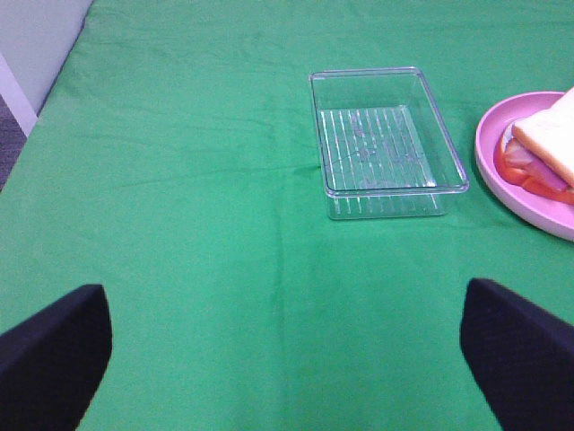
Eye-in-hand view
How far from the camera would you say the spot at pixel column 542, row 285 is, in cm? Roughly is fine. 40cm
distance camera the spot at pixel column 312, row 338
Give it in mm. 367mm
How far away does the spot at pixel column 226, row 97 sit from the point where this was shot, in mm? 570mm
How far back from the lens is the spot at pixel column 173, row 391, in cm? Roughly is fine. 34cm
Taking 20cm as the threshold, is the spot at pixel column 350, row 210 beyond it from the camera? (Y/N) Y
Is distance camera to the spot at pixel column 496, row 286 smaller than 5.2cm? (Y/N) N
